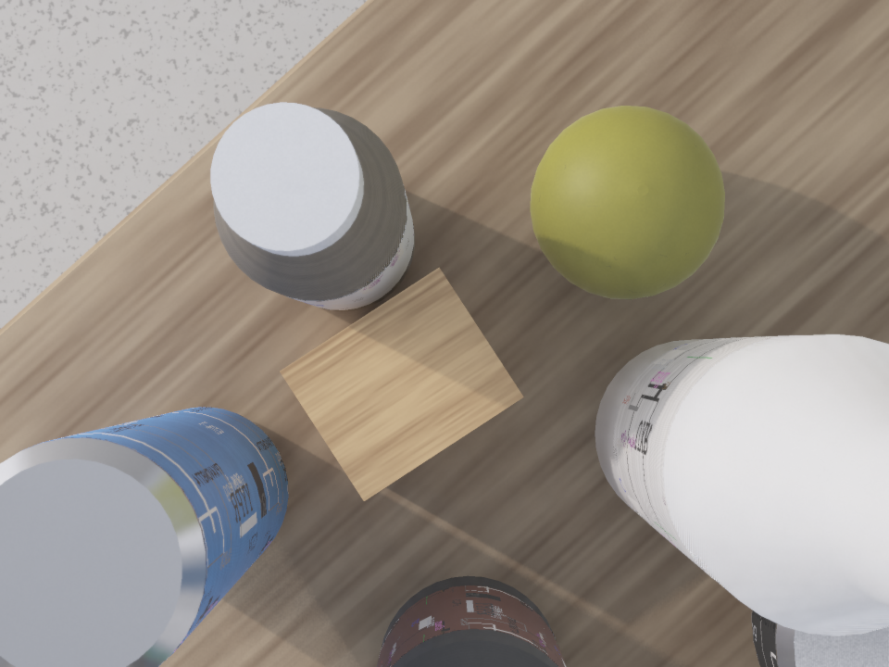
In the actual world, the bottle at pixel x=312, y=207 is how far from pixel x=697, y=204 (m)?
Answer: about 0.13 meters
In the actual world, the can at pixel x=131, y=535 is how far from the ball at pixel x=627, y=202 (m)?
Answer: about 0.16 meters
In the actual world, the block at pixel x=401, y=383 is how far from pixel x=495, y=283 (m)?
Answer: about 0.06 meters
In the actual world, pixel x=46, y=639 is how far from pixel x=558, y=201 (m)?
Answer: about 0.17 meters
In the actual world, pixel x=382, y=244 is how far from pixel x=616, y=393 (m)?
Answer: about 0.11 meters
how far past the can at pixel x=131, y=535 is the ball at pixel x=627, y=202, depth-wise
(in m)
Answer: about 0.08 meters
